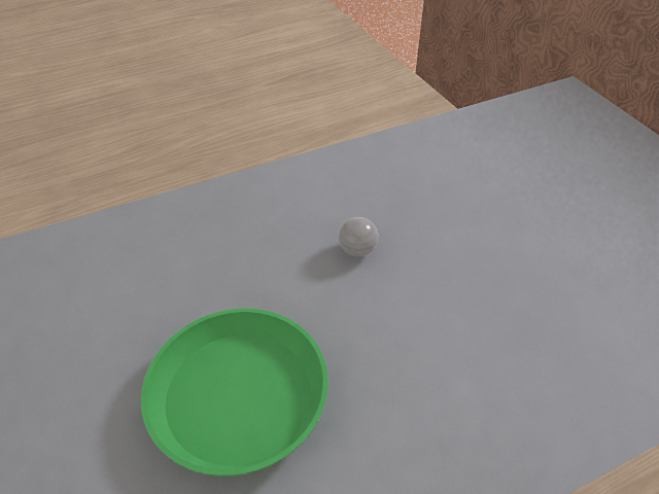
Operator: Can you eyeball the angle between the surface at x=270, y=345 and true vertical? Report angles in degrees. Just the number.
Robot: 89
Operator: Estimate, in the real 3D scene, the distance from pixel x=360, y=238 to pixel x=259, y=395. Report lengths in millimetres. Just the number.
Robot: 118
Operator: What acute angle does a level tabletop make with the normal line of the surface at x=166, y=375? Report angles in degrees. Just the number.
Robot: 37
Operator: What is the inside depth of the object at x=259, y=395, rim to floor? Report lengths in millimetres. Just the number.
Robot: 13
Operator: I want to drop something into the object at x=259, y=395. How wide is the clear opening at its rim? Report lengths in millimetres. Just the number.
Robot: 93
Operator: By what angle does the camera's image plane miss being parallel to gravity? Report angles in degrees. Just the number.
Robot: 47
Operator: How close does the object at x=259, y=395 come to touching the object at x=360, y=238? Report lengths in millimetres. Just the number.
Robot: 68
